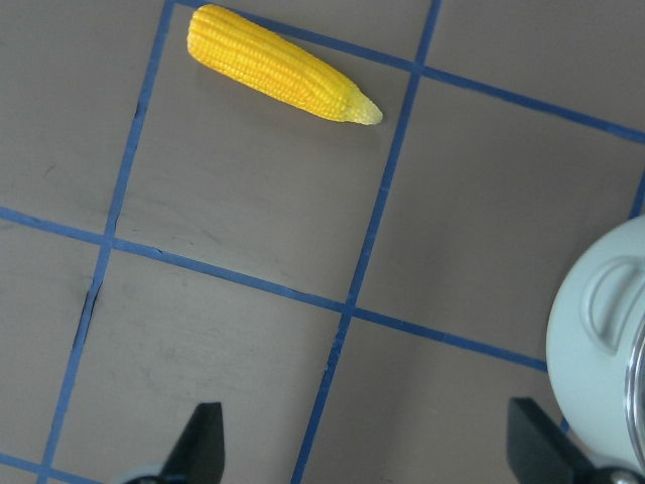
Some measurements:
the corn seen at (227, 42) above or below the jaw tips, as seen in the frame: Above.
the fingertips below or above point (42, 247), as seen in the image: Below.
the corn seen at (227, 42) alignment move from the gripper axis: Left: 95 mm and up: 201 mm.
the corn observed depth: 392 mm.
